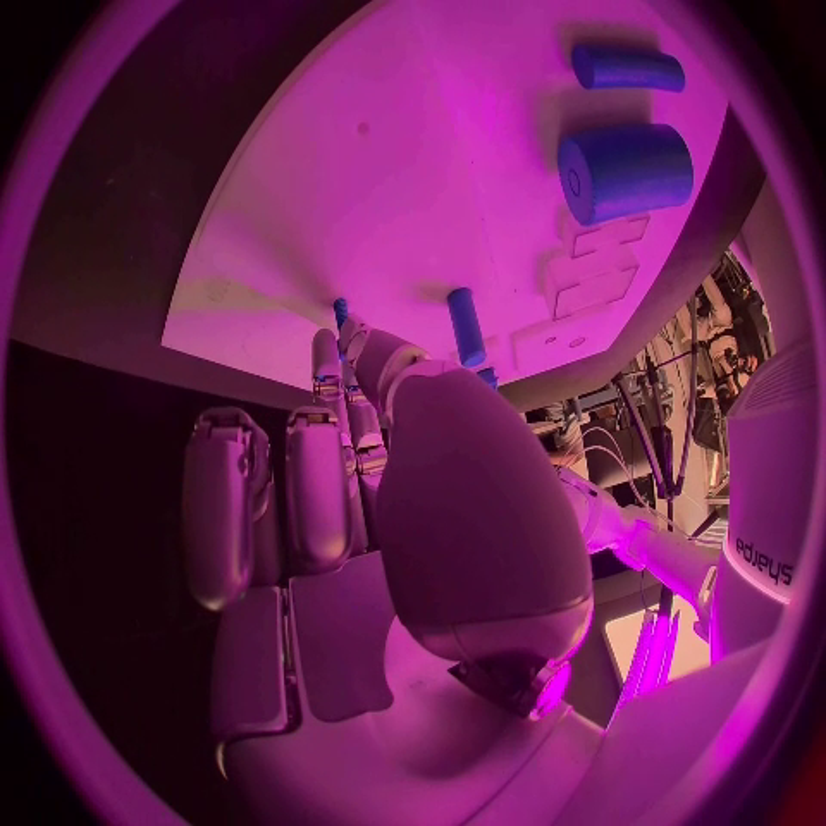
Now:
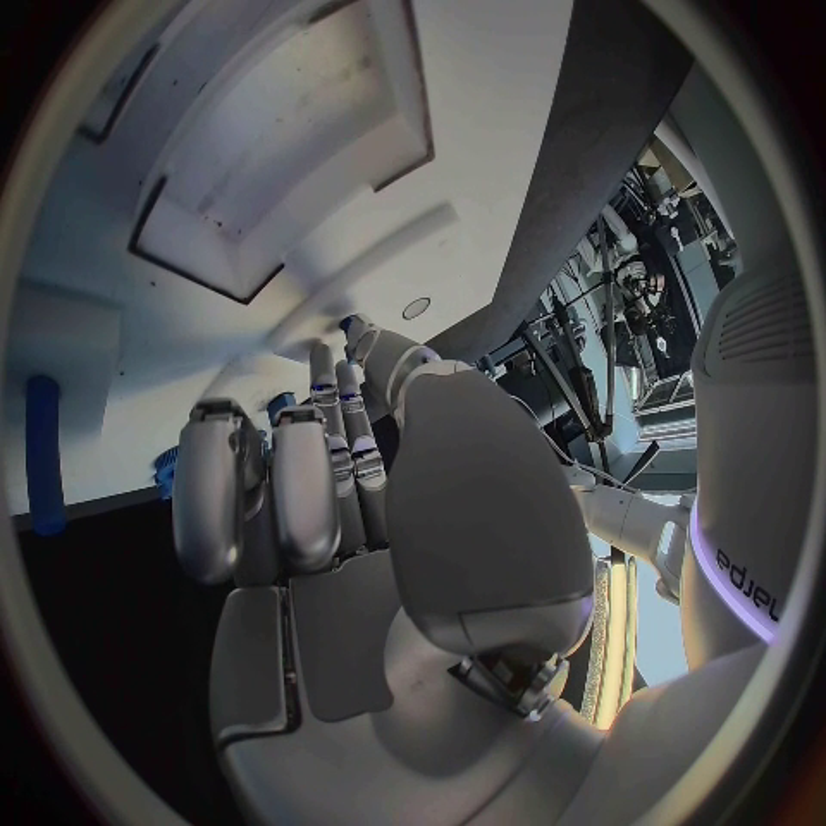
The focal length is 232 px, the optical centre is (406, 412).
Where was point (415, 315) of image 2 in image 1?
[571, 348]
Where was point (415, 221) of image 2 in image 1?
[597, 305]
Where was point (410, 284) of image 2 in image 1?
[581, 331]
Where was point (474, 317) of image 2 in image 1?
[593, 358]
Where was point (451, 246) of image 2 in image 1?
[604, 318]
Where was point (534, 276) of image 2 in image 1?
[637, 338]
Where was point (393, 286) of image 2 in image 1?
[575, 330]
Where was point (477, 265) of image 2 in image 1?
[609, 328]
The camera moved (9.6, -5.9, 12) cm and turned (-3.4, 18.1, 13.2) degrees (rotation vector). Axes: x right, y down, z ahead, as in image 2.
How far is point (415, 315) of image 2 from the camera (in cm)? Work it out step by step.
In image 1: (571, 348)
Lens distortion: too large to triangulate
Depth ~ 17.4 cm
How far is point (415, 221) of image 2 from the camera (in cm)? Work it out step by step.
In image 1: (597, 305)
Lens distortion: too large to triangulate
Depth ~ 9.2 cm
